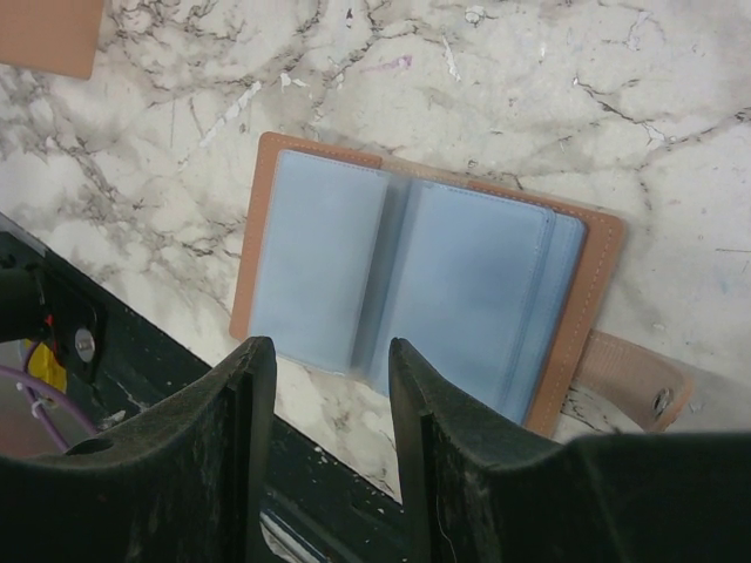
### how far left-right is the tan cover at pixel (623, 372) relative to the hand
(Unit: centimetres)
9.9 cm right

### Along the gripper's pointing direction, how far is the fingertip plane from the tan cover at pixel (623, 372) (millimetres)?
6 mm

